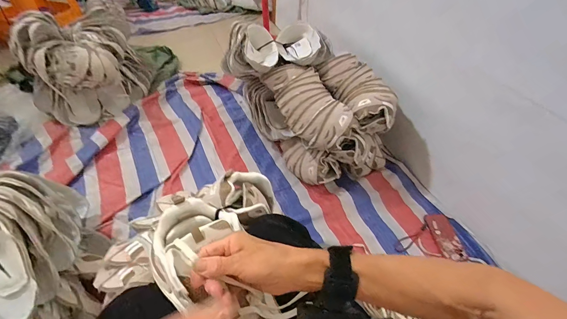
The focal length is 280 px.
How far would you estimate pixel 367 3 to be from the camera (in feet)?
3.83

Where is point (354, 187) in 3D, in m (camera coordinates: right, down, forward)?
(0.252, 0.099, 0.974)

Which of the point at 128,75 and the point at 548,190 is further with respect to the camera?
the point at 128,75

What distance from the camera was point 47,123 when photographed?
44.93 inches

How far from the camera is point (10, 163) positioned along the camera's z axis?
0.96 meters

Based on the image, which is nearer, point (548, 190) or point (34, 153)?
point (548, 190)

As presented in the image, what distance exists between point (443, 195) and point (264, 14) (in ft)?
4.16

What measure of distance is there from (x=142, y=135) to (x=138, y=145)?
5.6cm

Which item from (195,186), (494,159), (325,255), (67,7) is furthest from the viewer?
(67,7)

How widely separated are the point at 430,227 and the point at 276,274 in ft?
2.52

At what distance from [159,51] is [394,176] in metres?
1.38

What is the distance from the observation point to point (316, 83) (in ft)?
2.96

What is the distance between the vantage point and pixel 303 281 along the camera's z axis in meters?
0.29

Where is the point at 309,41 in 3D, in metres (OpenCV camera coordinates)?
(0.096, -0.436, 1.019)

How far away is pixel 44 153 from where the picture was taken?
102.8 centimetres

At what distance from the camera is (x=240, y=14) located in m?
2.03

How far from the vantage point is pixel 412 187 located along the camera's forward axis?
99.4cm

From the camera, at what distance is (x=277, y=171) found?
1.02 meters

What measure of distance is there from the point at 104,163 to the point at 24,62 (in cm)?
46.8

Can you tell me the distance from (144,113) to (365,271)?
1.18 metres

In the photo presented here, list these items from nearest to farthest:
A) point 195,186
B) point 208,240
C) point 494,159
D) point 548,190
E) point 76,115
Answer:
point 208,240
point 548,190
point 494,159
point 195,186
point 76,115

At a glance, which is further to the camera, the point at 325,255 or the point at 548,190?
the point at 548,190

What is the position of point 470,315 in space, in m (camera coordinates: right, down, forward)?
(0.174, 0.145, 0.256)
